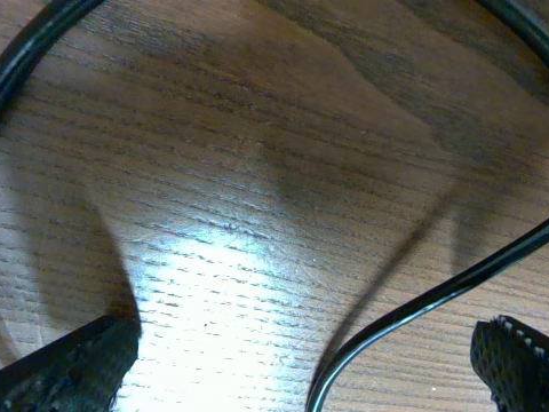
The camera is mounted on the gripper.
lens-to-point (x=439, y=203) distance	9.7 cm
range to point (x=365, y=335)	10.8 cm
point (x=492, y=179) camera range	9.7 cm
